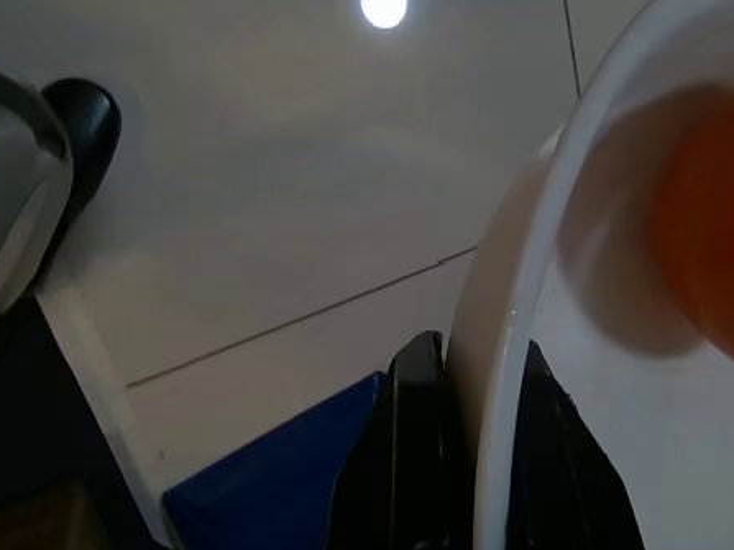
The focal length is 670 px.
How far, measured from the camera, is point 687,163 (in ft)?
0.393

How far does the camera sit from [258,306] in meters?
0.687

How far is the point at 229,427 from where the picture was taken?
72.6 cm

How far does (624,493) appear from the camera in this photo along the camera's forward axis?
0.070m

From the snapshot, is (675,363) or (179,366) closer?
(675,363)

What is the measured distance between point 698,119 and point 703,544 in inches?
3.68

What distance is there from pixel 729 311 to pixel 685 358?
3.3 centimetres

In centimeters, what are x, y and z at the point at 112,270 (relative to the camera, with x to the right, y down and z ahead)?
(-23.9, -0.6, 63.7)

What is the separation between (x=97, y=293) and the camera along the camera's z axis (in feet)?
2.100

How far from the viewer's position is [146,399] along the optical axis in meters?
0.690

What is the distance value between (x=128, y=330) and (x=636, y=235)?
0.606 metres

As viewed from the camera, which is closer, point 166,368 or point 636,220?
point 636,220

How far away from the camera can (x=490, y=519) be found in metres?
0.069

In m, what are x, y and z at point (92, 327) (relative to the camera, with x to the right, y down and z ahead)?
(-0.261, 0.049, 0.650)

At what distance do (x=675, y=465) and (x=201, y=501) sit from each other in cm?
69.9

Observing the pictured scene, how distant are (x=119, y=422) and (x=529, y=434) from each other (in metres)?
0.682

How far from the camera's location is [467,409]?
0.251 ft

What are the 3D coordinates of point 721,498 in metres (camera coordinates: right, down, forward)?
(0.081, 0.051, 0.151)

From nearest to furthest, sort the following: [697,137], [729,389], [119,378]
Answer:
[697,137] < [729,389] < [119,378]

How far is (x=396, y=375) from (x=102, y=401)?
0.659 m

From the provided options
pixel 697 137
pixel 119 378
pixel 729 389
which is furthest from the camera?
pixel 119 378

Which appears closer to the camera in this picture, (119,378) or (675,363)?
(675,363)

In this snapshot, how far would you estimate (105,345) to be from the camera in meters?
0.659
